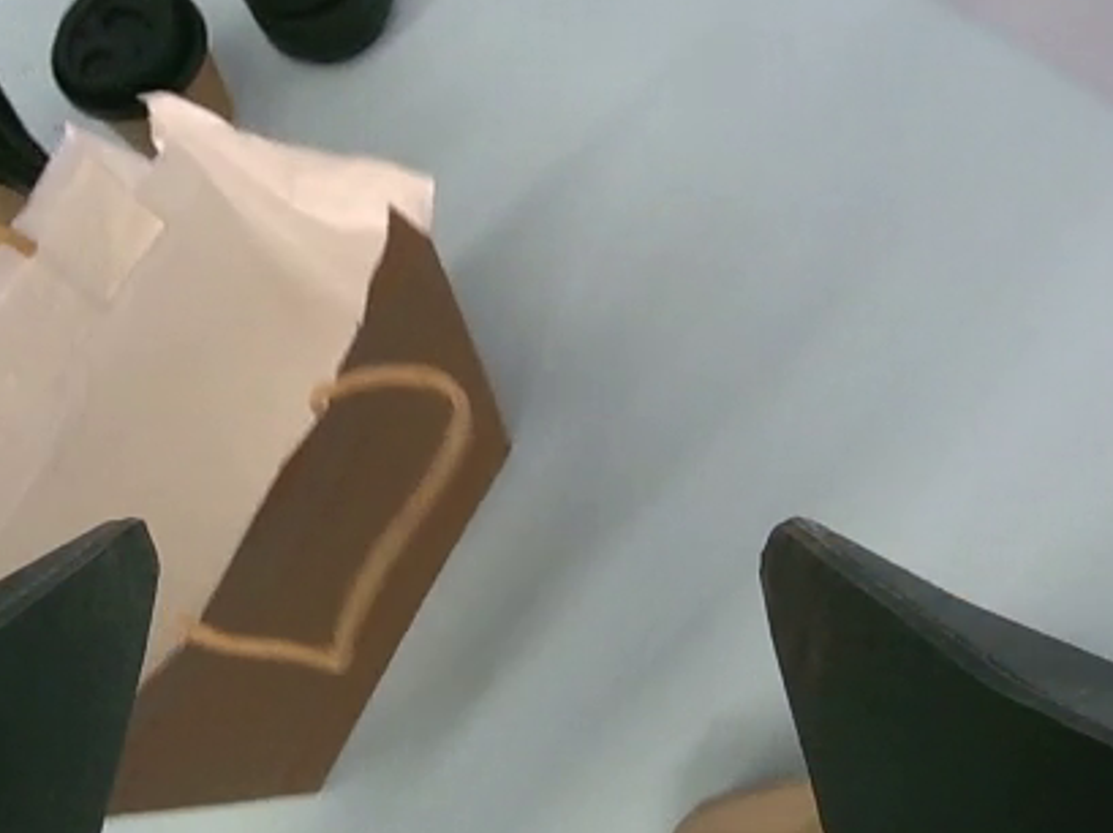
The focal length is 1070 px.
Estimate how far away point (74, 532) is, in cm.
42.3
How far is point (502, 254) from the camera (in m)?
0.614
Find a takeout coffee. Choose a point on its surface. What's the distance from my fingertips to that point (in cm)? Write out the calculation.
Where the fingertips would meet: at (452, 525), depth ~ 14.9 cm
Takeout coffee: at (134, 31), depth ~ 57.9 cm
Ahead = object depth - fingertip depth = 57.9 - 14.9 = 43.0 cm
Right of the fingertips ~ -17.5 cm
Down from the fingertips ~ -21.8 cm
Straight-line distance = sqrt(ahead**2 + right**2 + down**2) = sqrt(43.0**2 + (-17.5)**2 + (-21.8)**2) = 51.3 cm
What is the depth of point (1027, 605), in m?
0.512
